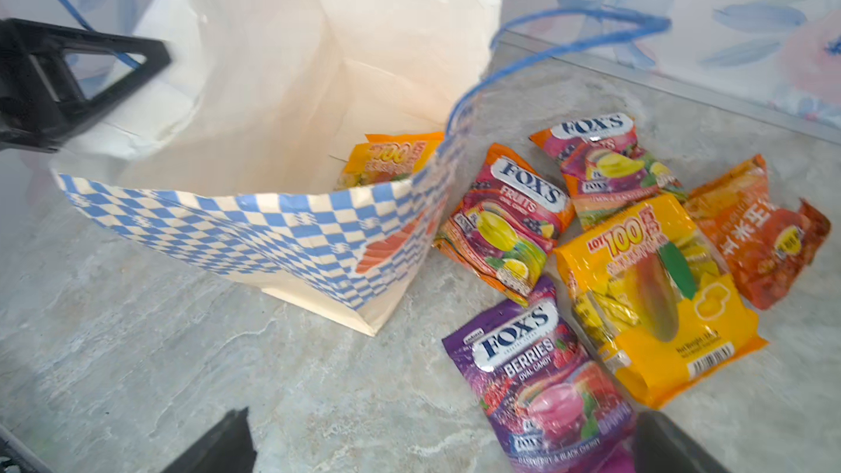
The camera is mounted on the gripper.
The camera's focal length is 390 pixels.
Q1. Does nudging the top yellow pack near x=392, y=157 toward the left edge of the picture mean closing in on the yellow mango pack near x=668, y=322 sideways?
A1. No

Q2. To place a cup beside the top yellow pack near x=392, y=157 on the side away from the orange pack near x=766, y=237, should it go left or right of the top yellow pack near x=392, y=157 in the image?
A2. Left

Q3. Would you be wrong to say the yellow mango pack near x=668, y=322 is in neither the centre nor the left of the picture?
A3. No

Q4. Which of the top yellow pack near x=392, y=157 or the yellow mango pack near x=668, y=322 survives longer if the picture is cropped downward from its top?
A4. The yellow mango pack

